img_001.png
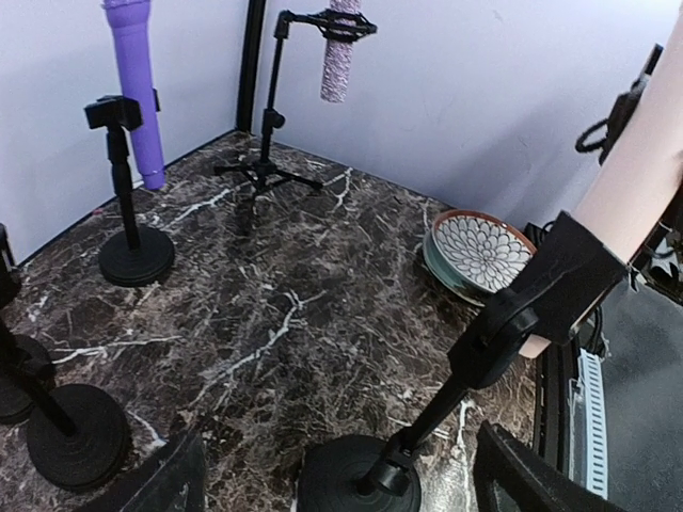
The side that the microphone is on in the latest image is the left.
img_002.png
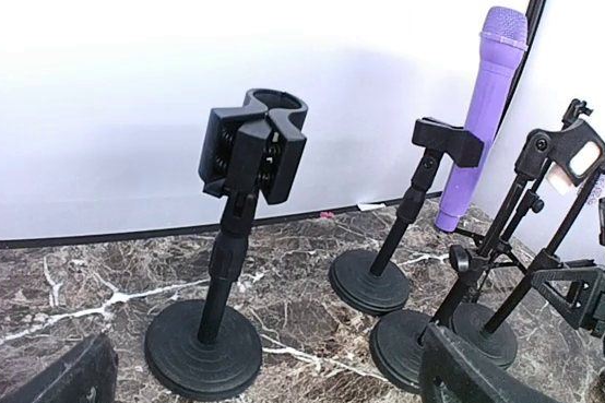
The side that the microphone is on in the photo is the right.
